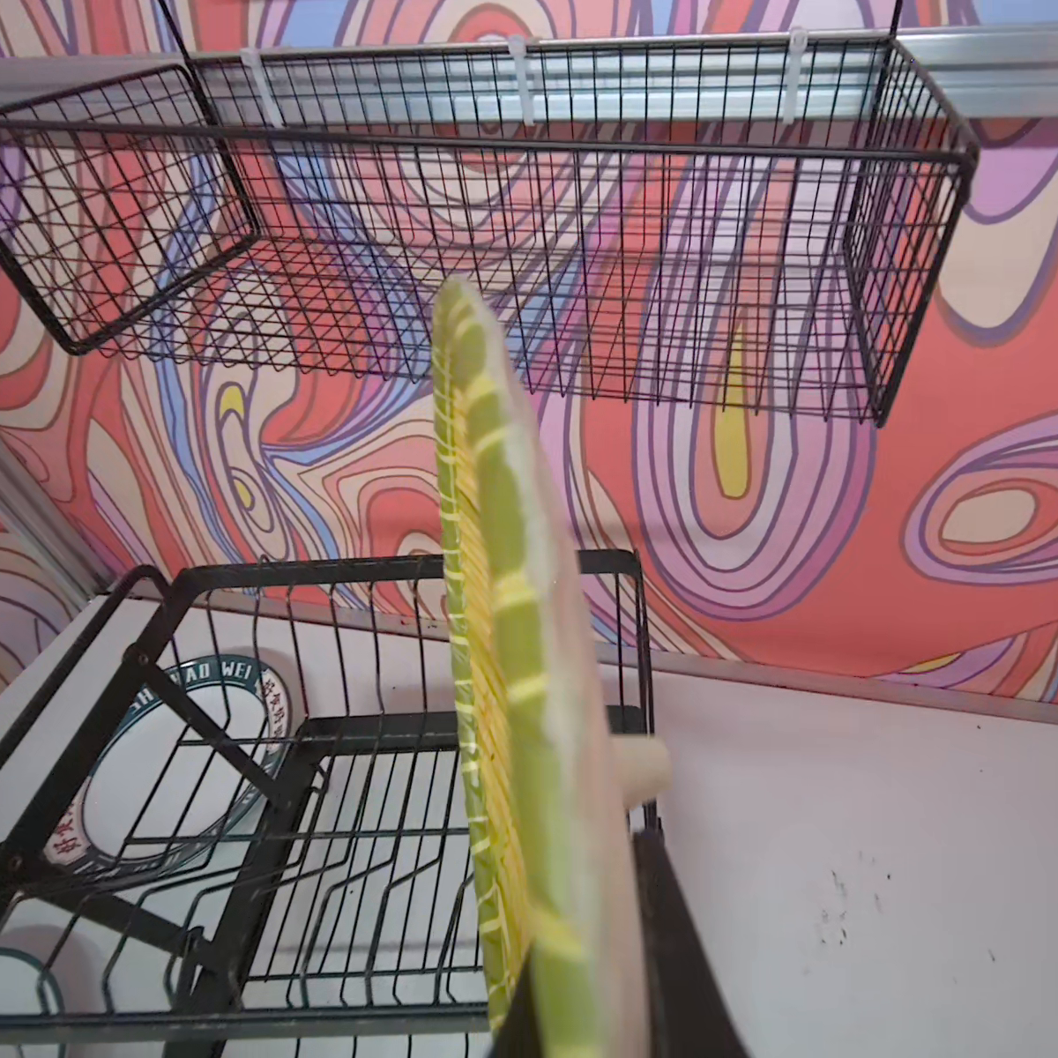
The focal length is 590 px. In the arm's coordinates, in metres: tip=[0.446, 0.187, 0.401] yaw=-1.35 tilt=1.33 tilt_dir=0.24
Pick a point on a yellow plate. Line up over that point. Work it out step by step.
Yellow plate: at (525, 687)
Where the gripper would land: (596, 866)
Gap right in the image ≈ -0.006 m
Gap up in the image ≈ 0.002 m
Image right, in the arm's axes = (cos(yaw), sin(yaw)) = (cos(-1.35), sin(-1.35)) = (0.219, -0.976)
Image up, in the arm's axes = (-sin(yaw), cos(yaw)) = (0.976, 0.219)
Move = gap right × image right + gap up × image up = -0.006 × (0.219, -0.976) + 0.002 × (0.976, 0.219) = (0.001, 0.006) m
Goal = tip + move = (0.446, 0.187) + (0.001, 0.006) = (0.447, 0.193) m
Distance to move = √(0.001² + 0.006²) = 0.006 m
Already lined up (within 0.02 m)? 0.006 < 0.02, so yes
